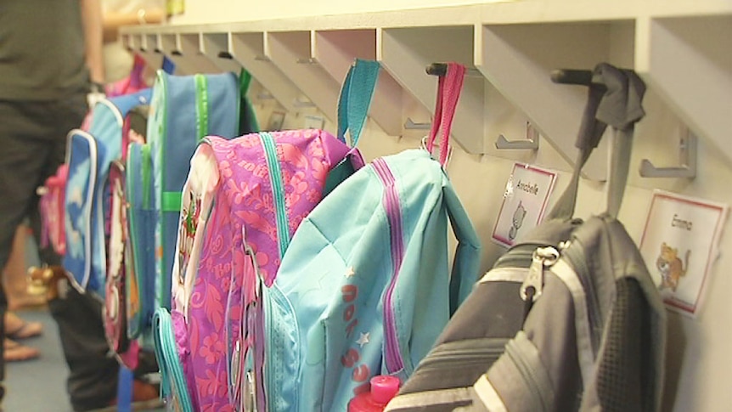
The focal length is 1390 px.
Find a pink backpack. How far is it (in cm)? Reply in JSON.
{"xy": [53, 211], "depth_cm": 244.8}
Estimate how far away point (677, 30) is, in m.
1.271
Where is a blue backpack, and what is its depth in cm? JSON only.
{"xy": [167, 180], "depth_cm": 204.4}
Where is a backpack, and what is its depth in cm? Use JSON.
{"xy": [121, 248], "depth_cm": 216.8}
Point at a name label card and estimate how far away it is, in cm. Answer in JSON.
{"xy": [682, 247], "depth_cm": 137.9}
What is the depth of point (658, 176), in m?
1.391
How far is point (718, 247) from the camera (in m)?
1.345
